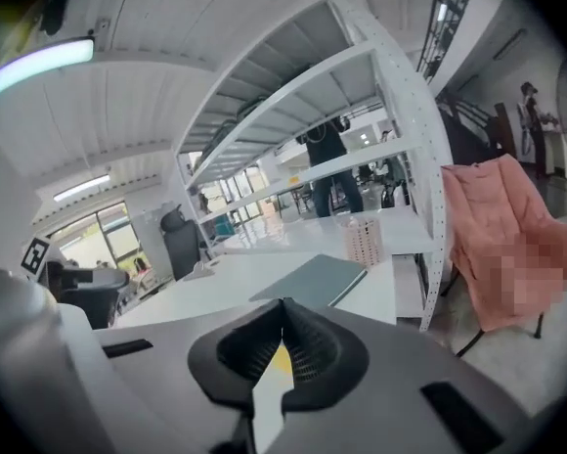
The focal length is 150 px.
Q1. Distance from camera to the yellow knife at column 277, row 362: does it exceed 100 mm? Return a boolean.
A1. true

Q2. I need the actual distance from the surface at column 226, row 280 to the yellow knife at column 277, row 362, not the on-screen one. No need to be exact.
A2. About 371 mm.

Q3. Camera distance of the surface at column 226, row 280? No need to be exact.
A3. That's 485 mm.

